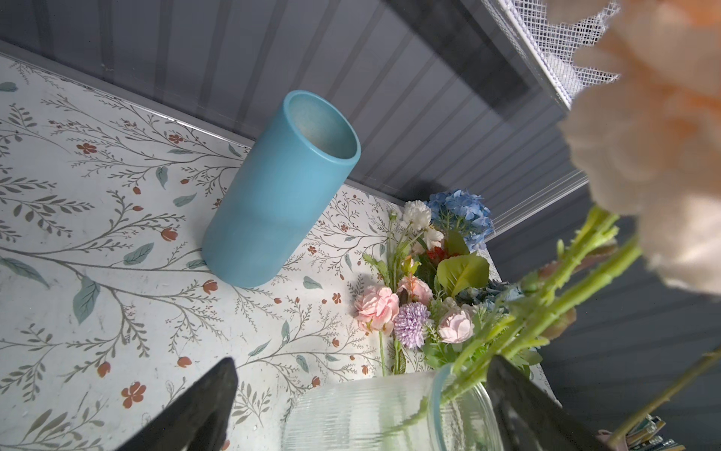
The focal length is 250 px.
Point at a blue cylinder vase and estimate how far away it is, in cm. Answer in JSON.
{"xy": [304, 155], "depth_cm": 18.1}
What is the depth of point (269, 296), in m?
0.328
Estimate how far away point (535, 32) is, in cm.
28.7
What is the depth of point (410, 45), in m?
0.390
